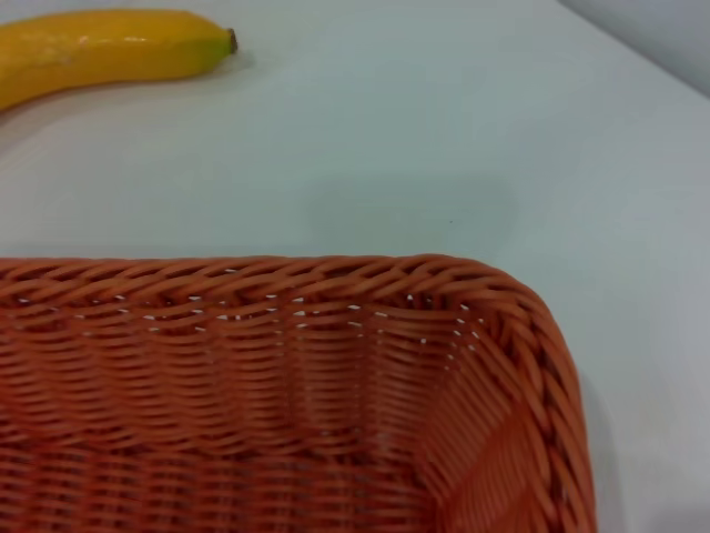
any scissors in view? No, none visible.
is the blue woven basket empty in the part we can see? The visible part looks empty, but the woven basket is reddish-orange, not blue.
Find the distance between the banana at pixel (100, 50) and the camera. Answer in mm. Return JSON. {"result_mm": 353}
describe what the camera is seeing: A reddish-orange woven basket sits on a pale, smooth surface, with part of a yellow banana lying behind it at the upper left.
